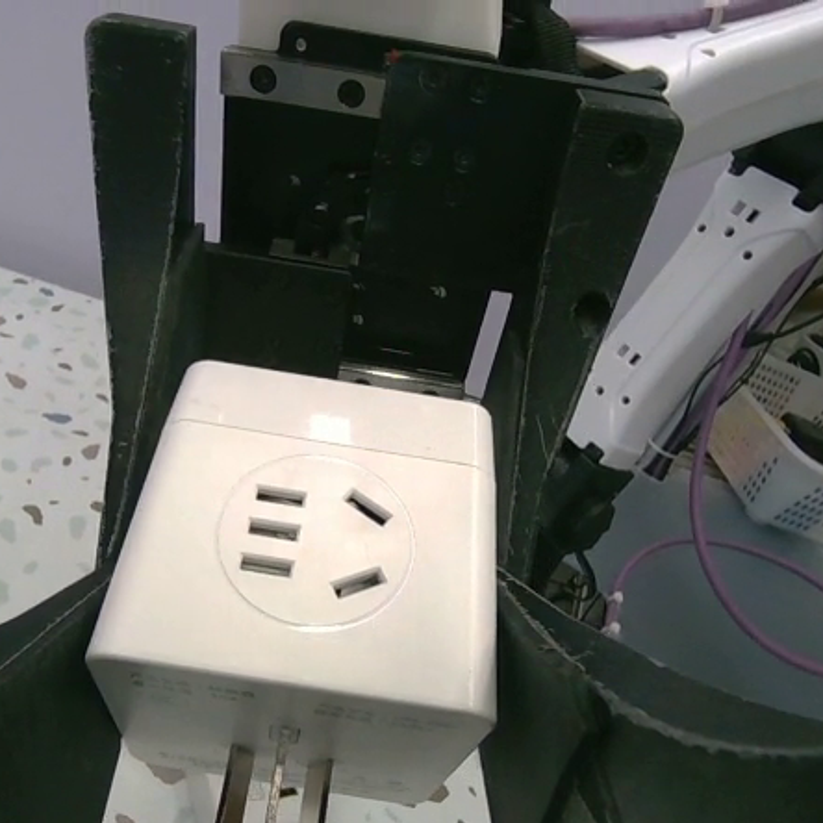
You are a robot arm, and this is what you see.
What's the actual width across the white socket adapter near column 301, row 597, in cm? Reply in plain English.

The physical width of the white socket adapter near column 301, row 597 comes out to 5.8 cm.

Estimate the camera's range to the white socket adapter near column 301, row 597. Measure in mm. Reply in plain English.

The depth of the white socket adapter near column 301, row 597 is 108 mm.

